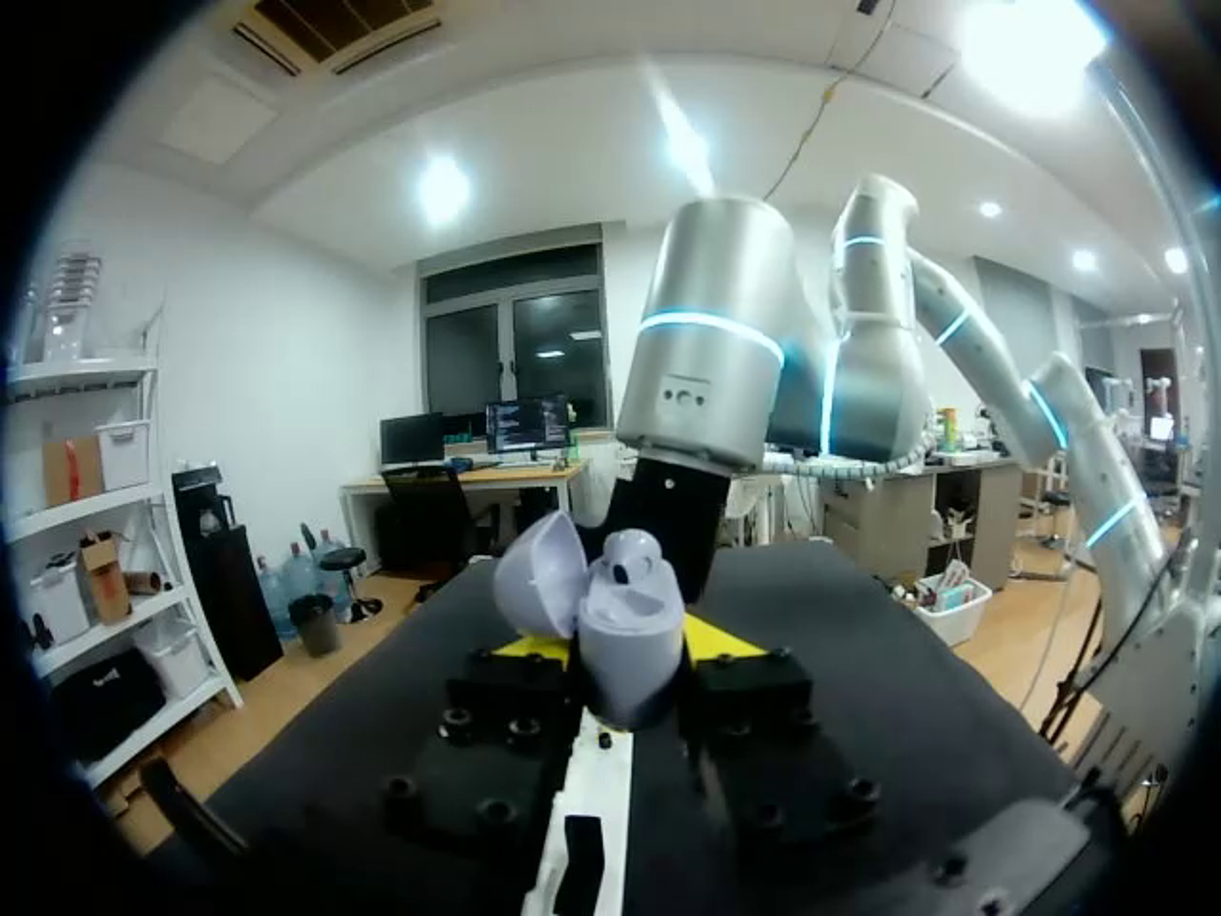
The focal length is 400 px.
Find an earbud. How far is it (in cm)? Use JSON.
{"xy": [630, 552], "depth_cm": 10.0}
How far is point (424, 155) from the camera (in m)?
1.43
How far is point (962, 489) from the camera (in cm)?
138.5
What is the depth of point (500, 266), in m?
2.93
